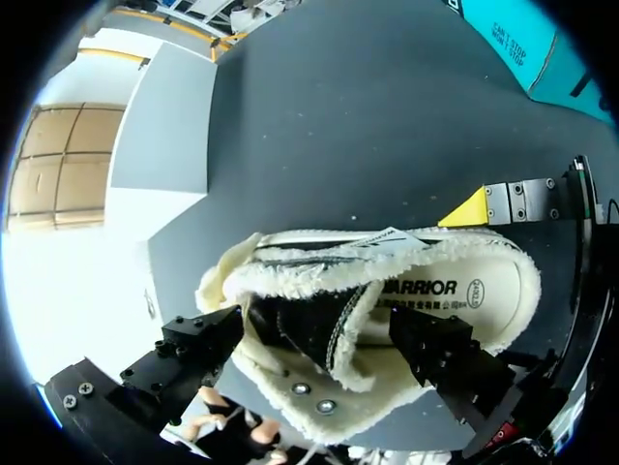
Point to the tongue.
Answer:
[315, 325]

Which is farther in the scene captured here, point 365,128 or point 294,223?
point 294,223

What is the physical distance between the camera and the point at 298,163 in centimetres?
17.5

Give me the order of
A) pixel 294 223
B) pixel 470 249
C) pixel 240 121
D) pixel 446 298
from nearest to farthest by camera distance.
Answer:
pixel 470 249 → pixel 446 298 → pixel 294 223 → pixel 240 121

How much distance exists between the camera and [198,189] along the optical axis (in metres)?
0.23

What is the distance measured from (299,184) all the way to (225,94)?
0.22m

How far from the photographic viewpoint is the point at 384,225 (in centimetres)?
14.3

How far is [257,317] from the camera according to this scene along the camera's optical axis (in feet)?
0.39

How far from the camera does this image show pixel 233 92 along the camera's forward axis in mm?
222

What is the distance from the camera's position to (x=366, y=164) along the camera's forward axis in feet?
0.48

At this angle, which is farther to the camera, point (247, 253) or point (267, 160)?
point (267, 160)

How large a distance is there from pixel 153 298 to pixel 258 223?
113.2cm

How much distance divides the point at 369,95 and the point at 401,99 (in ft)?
0.09

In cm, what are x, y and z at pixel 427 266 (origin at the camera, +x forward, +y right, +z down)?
(10.9, 6.5, 1.6)

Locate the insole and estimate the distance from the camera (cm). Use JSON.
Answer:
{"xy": [456, 292], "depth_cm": 9.8}

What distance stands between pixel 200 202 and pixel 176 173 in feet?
0.20

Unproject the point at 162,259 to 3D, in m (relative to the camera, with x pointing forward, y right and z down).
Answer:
(0.361, -0.353, 0.043)

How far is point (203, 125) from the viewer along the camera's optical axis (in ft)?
0.79

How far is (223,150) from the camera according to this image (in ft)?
0.75
